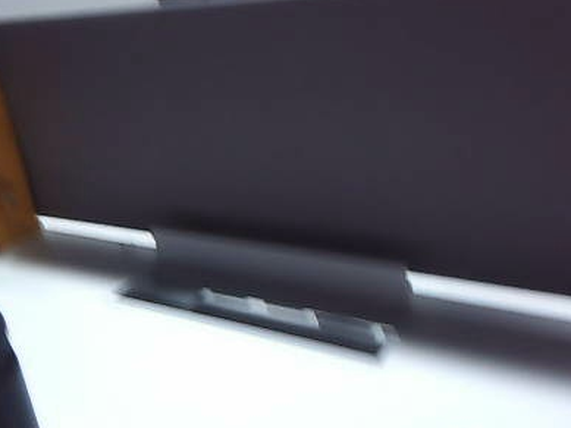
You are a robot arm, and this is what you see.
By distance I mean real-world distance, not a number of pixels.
The direct distance between the spot at pixel (491, 375) and the spot at pixel (467, 188) works out to one hundred eighty-four millimetres.
In this image, the depth of the spot at pixel (543, 245) is roughly six hundred eighty-two millimetres.
Relative to the camera, the spot at pixel (493, 139) sits at a depth of six hundred fifty-nine millimetres.
Of the spot at pixel (52, 72) and the spot at pixel (320, 40), the one sitting further away is the spot at pixel (52, 72).
The depth of the spot at pixel (491, 375) is six hundred forty-nine millimetres.
From where the picture was taken, the spot at pixel (467, 188) is about six hundred ninety-four millimetres away.
The camera's distance to the spot at pixel (245, 334) comes out to seven hundred fifty-one millimetres.
The spot at pixel (52, 72) and the spot at pixel (543, 245) are six hundred sixty-six millimetres apart.
